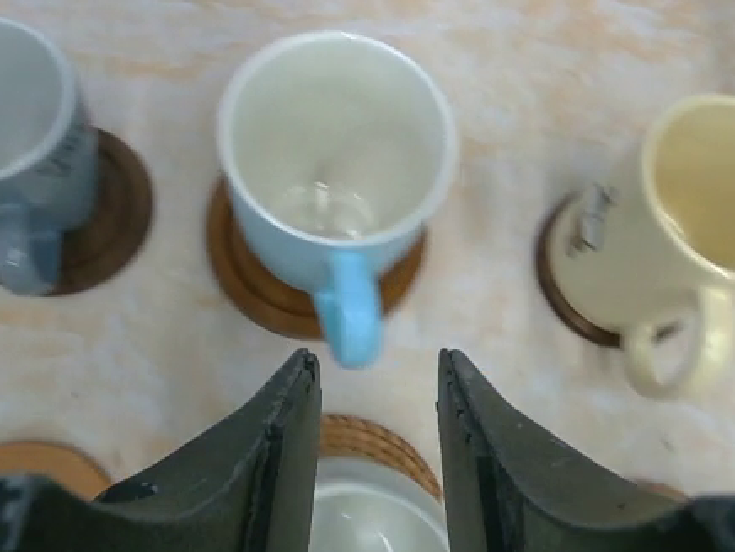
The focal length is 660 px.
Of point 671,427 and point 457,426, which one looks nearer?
point 457,426

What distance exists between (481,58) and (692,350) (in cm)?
20.8

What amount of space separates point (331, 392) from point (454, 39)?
215mm

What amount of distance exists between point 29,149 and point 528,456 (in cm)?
27.9

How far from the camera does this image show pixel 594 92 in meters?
0.384

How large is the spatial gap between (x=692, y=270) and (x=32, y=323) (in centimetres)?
28.4

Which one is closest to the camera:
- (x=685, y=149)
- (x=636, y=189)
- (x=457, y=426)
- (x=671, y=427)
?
(x=457, y=426)

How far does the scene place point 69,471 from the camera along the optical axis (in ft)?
0.926

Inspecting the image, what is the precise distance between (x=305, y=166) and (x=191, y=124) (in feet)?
0.259

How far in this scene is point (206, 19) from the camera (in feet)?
1.199

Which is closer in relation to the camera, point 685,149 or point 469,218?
point 685,149

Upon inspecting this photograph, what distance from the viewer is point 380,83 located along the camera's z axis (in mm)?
251

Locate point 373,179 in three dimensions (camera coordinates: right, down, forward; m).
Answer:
(0.003, -0.045, 0.308)

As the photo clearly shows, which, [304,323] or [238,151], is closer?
[238,151]

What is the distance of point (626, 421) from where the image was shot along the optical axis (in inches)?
12.83

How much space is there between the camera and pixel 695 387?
25.8 cm

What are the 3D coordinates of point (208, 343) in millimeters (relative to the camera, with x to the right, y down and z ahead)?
(-75, 32, 312)

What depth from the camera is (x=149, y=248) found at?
0.321m

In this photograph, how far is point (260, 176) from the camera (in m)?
0.271

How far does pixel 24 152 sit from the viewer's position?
0.293 m

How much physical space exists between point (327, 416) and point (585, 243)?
0.142m

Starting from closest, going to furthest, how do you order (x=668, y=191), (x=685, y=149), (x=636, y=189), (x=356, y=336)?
(x=356, y=336) < (x=636, y=189) < (x=685, y=149) < (x=668, y=191)

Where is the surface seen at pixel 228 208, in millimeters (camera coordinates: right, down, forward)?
(-68, -33, 323)
